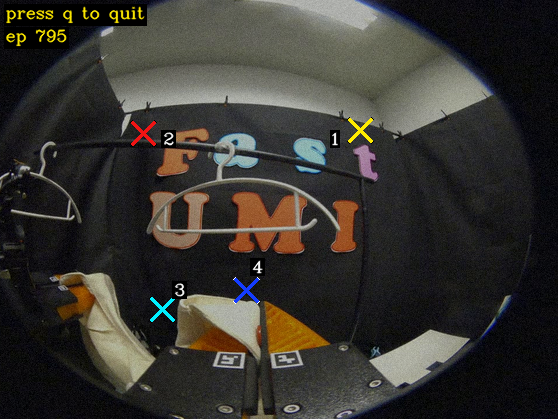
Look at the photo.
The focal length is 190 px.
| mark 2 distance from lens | 89.5 cm |
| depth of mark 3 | 83.9 cm |
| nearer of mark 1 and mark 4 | mark 4 |
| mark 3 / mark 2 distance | 133.1 cm |
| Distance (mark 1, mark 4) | 141.5 cm |
